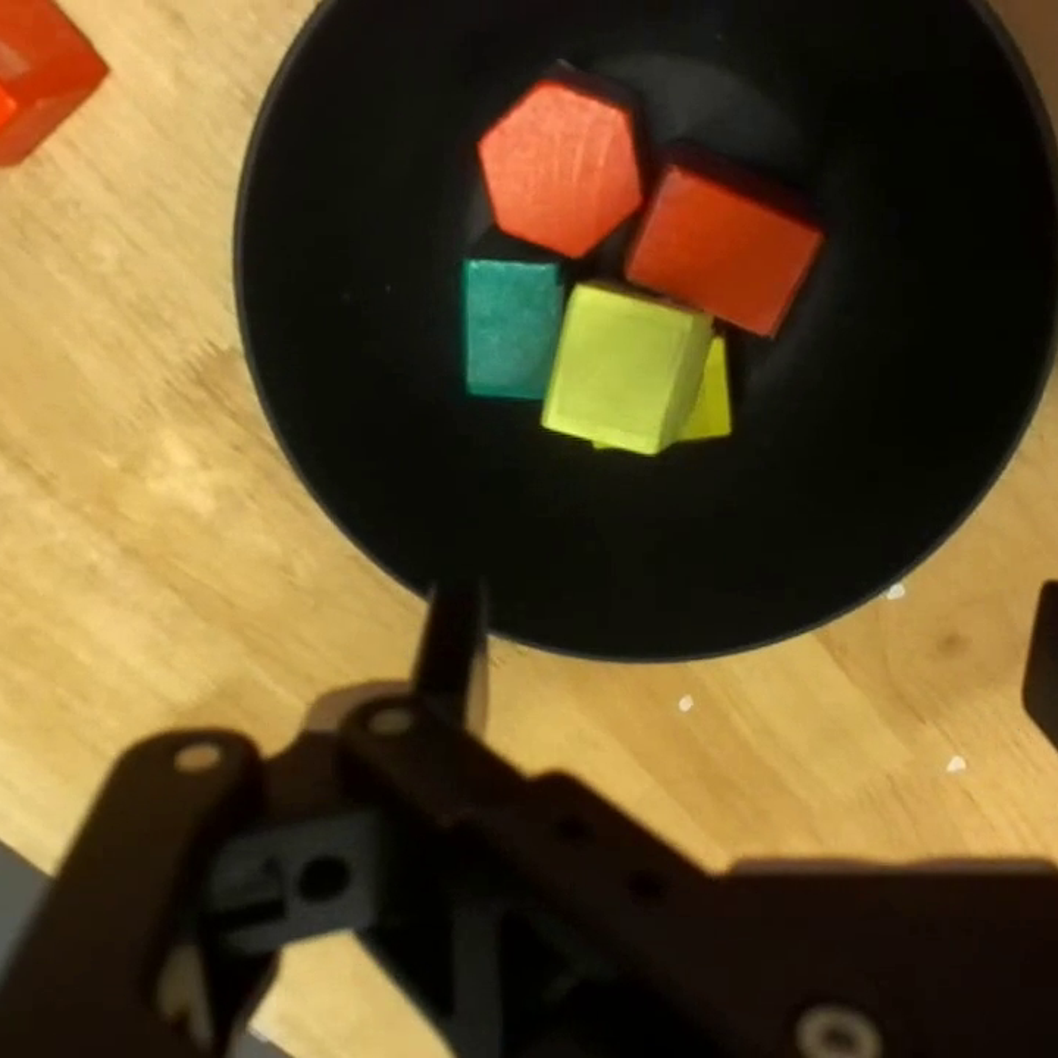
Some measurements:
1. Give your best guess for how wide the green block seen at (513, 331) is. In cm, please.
Roughly 2.3 cm
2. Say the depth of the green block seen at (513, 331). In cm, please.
Roughly 26.0 cm
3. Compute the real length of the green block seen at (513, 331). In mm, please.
Roughly 33 mm
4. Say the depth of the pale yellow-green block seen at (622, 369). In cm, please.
Roughly 25.4 cm
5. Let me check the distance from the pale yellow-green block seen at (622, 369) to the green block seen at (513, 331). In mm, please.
Roughly 29 mm
